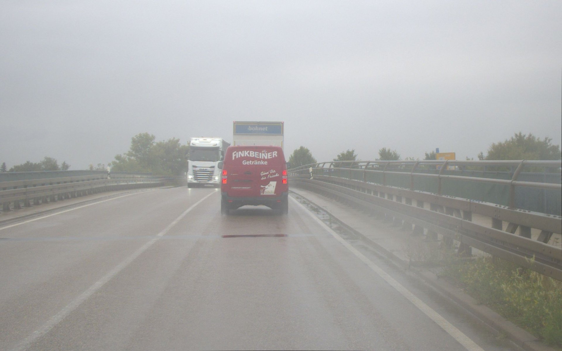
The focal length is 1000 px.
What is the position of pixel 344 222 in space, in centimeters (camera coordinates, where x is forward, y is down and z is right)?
(2480, 124, 161)

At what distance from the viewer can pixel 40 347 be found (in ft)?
26.1

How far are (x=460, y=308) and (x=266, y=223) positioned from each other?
49.1ft

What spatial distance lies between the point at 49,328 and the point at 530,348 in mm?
4145

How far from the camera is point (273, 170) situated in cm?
2635

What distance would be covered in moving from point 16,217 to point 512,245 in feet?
52.2

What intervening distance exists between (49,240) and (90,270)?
502 cm

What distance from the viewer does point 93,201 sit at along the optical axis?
35075 mm

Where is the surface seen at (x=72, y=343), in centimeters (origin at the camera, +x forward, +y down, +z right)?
(821, 139, -169)

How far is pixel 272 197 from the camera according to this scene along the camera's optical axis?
26.3 metres

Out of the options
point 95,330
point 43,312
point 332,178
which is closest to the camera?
point 95,330

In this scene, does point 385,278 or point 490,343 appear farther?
point 385,278

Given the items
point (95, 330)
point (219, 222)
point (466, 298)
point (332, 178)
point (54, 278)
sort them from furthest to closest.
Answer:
point (332, 178), point (219, 222), point (54, 278), point (466, 298), point (95, 330)

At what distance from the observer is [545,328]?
7.85m

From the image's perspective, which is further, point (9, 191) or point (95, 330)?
point (9, 191)

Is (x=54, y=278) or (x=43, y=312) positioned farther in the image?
(x=54, y=278)

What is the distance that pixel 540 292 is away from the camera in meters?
8.53

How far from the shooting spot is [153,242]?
18.3 meters

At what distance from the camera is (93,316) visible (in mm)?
9595

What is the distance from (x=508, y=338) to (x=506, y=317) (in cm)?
78

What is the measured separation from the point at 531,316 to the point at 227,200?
58.7 feet

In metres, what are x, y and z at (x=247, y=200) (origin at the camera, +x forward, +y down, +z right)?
(26.39, 0.74, -0.83)

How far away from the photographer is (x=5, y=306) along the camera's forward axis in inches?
405
